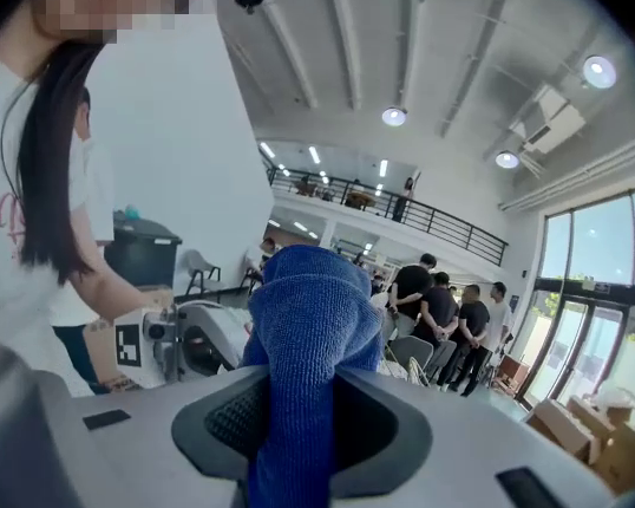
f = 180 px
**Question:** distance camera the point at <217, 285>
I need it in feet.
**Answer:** From the viewpoint of this photo, the point at <217, 285> is 6.7 ft away.

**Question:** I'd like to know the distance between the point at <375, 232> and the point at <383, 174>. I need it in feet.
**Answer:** The distance of the point at <375, 232> from the point at <383, 174> is about 9.2 ft.

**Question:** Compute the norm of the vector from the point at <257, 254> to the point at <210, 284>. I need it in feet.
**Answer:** The straight-line distance between the point at <257, 254> and the point at <210, 284> is 4.3 ft.

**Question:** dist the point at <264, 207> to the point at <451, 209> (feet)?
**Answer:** The vector from the point at <264, 207> to the point at <451, 209> has a length of 17.1 ft.

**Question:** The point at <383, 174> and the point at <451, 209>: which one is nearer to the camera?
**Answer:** Looking at the point at <383, 174> and the point at <451, 209>, what sits nearer the lens is the point at <451, 209>.

